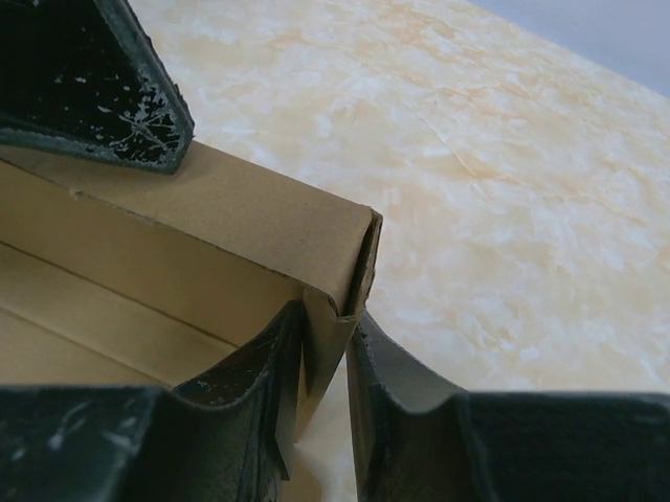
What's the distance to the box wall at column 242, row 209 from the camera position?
approx. 8.9 cm
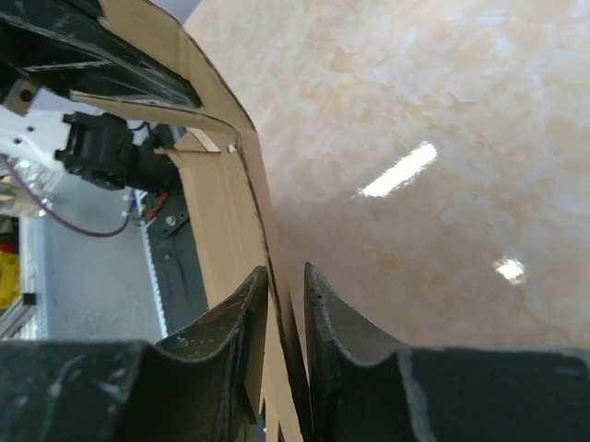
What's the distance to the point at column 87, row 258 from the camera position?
approx. 66.9 cm
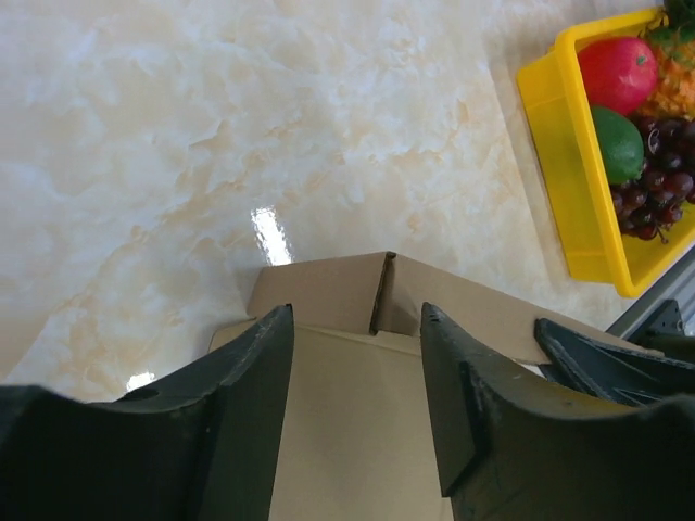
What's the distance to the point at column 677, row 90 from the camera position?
approx. 41.1 cm
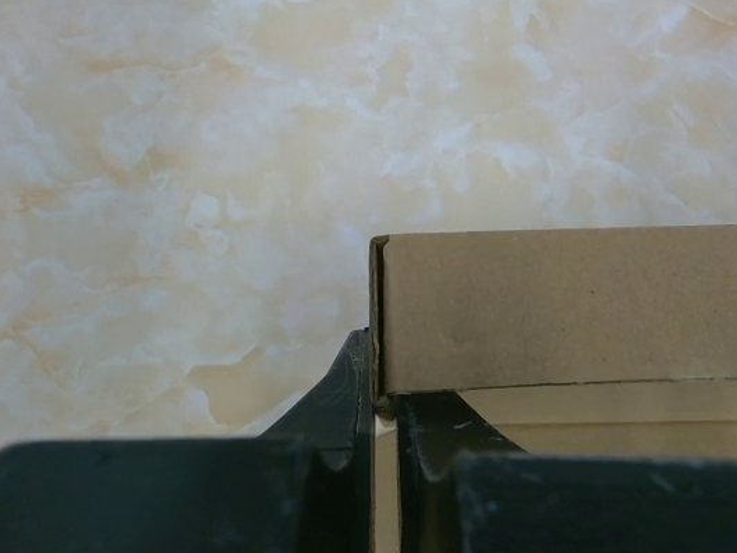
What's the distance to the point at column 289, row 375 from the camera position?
approx. 22.1 cm
